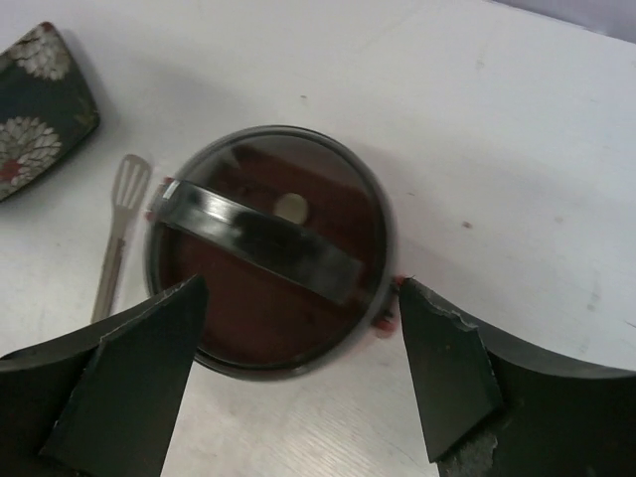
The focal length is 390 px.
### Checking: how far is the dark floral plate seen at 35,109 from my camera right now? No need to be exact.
Around 18 inches

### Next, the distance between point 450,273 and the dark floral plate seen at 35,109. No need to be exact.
Around 20 inches

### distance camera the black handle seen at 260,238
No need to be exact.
Around 7 inches

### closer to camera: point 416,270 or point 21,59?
Point 416,270

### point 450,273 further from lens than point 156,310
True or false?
True

